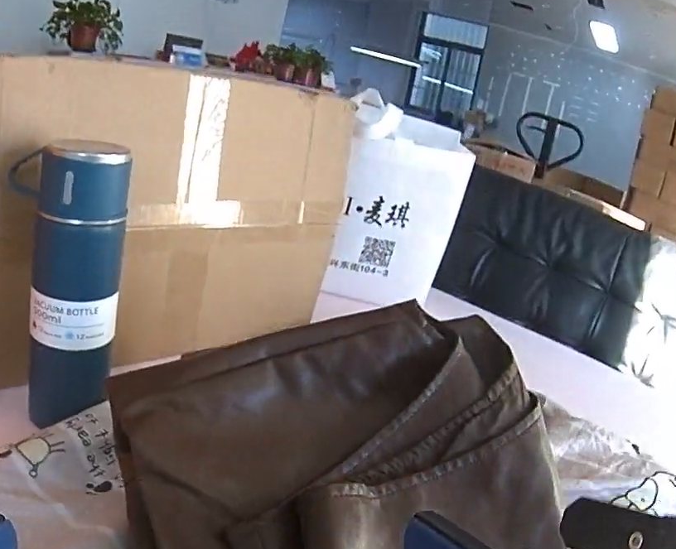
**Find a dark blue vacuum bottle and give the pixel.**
column 74, row 280

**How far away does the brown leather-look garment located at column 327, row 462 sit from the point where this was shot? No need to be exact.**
14 inches

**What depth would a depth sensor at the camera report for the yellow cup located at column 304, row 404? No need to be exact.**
not in view

